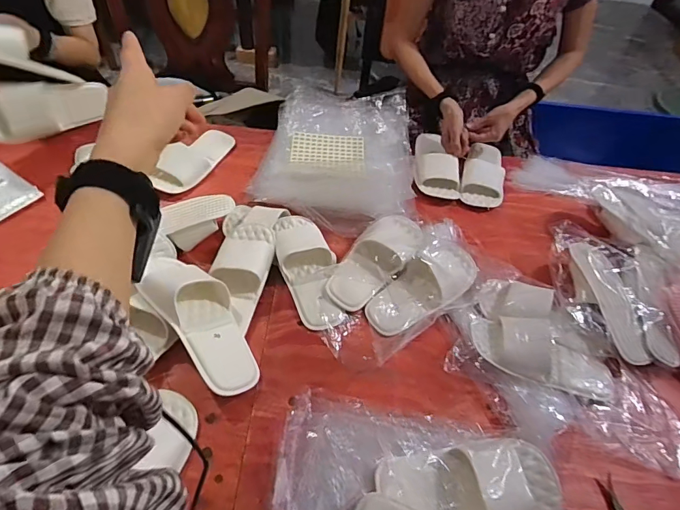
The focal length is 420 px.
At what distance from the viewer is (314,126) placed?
1.021m

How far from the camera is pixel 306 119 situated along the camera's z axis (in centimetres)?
102.1

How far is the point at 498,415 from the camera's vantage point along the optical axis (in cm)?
63.7

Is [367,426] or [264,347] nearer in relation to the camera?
[367,426]

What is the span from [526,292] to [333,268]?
1.138 feet

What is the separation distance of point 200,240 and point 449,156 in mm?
578

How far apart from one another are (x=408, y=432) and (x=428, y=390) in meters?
0.089

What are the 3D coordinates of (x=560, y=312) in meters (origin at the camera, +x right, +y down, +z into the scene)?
(0.378, 0.099, 0.718)

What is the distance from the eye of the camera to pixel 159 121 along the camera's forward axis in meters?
0.309

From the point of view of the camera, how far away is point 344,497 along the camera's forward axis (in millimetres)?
550

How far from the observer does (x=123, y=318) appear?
0.246 metres

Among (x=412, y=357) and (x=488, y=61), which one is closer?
(x=412, y=357)

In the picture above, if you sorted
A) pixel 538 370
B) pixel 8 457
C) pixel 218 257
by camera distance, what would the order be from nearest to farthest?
pixel 8 457 < pixel 538 370 < pixel 218 257

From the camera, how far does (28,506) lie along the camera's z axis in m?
0.153

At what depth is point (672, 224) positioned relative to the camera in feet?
2.666

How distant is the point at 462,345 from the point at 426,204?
35.4 cm

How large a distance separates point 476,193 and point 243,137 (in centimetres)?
56.7

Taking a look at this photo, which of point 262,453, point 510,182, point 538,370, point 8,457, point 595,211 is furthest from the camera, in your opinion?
point 510,182

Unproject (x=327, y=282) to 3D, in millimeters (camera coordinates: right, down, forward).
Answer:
(-21, 48, 739)

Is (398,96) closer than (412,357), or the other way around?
(412,357)

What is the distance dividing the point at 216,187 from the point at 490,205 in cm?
60.0

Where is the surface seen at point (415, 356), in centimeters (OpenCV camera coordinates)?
(12.5, 16.9, 69.6)

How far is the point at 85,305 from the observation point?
8.38 inches
